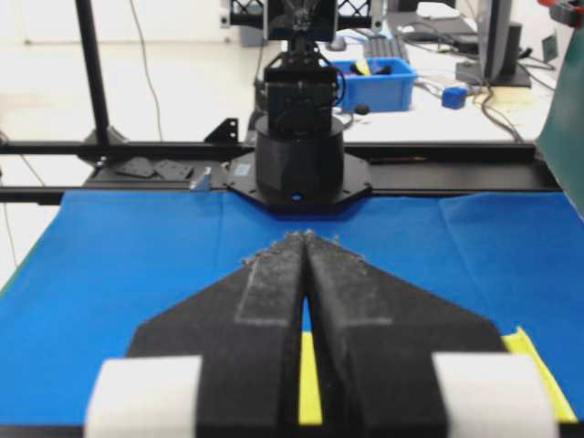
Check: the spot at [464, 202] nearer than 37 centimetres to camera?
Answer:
No
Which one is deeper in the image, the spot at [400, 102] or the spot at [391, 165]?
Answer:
The spot at [400, 102]
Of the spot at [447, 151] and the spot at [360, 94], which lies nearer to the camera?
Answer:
The spot at [447, 151]
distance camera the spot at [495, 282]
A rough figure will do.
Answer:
62 centimetres
